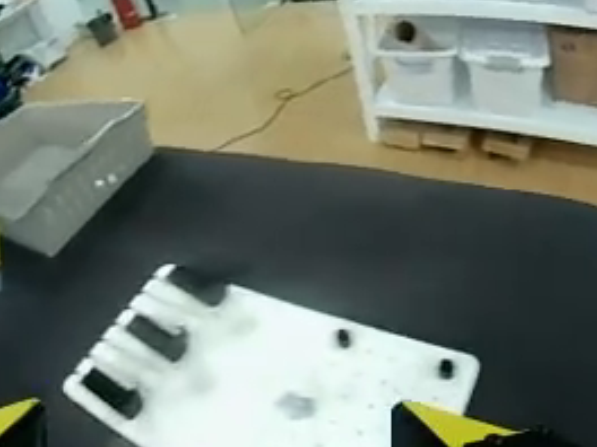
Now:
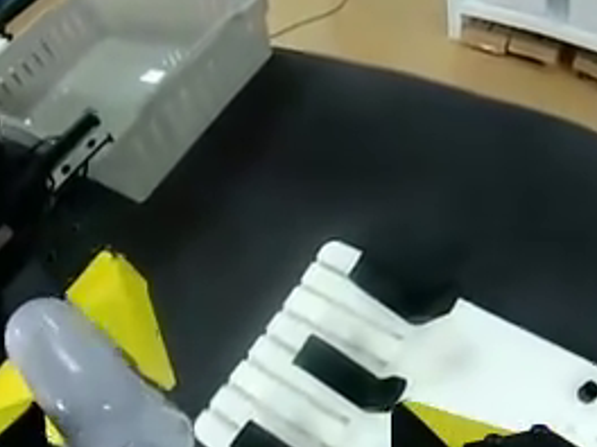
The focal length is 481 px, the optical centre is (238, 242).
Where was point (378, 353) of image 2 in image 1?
[187, 329]
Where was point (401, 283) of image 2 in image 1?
[197, 278]
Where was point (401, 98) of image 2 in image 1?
[236, 171]
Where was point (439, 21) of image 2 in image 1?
[359, 125]
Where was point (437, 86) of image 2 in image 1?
[265, 160]
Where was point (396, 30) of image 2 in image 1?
[320, 138]
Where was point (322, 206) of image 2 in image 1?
[167, 247]
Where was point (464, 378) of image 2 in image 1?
[245, 339]
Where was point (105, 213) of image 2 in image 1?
[27, 265]
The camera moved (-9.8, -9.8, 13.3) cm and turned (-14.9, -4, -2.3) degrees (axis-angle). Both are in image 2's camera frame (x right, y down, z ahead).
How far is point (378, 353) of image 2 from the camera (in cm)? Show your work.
Same point in image 1: (187, 329)
Lens distortion: too large to triangulate
Depth ~ 27.0 cm
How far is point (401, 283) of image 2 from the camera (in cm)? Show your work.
Same point in image 1: (197, 278)
Lens distortion: too large to triangulate
Depth ~ 26.2 cm
